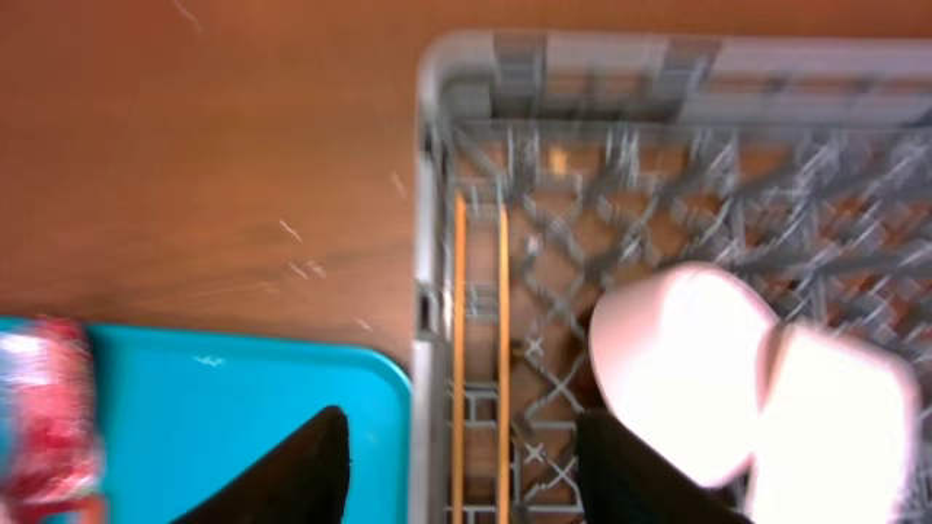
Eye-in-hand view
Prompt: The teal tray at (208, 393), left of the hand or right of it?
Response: left

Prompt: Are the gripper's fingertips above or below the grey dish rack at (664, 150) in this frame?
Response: below

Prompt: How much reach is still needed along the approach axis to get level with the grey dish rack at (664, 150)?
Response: 27 cm

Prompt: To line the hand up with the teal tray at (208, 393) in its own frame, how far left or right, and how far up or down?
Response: left by 18 cm / down by 15 cm

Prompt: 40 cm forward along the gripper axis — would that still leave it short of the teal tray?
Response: no

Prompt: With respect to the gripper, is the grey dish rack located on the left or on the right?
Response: right

